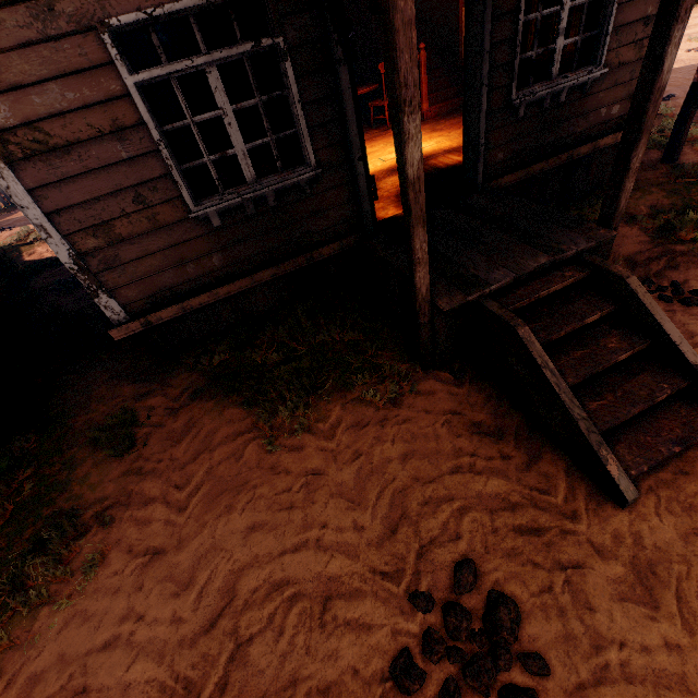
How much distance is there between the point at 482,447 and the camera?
3104 millimetres

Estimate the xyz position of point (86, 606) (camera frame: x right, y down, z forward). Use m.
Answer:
(-1.97, 1.93, 2.62)

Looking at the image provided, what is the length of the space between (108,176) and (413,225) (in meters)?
2.86

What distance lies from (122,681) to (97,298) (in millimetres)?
3334

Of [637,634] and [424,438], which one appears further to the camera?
[424,438]

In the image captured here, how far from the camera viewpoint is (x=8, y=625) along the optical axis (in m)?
2.61

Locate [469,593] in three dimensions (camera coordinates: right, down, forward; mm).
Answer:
(833, 1692, 2412)

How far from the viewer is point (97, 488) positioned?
3361 millimetres

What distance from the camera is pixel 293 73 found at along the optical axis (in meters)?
3.31

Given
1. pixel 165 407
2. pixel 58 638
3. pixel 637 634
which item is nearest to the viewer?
pixel 637 634

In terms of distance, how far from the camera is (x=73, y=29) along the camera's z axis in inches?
104

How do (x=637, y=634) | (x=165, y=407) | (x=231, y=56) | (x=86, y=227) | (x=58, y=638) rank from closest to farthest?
(x=637, y=634)
(x=58, y=638)
(x=231, y=56)
(x=86, y=227)
(x=165, y=407)

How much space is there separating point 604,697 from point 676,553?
1037 millimetres

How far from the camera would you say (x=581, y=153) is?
5.07 m

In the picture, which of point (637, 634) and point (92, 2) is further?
point (92, 2)

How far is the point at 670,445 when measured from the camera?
2.70 metres

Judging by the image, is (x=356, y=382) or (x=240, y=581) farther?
(x=356, y=382)

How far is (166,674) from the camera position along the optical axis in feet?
7.37

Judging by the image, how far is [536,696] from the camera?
200cm

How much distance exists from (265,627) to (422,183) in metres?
3.25

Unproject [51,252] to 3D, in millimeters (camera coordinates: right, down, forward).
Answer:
(-7637, -2480, 8969)

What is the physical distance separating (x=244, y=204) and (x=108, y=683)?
4052 mm

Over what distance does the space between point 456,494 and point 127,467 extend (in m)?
3.15
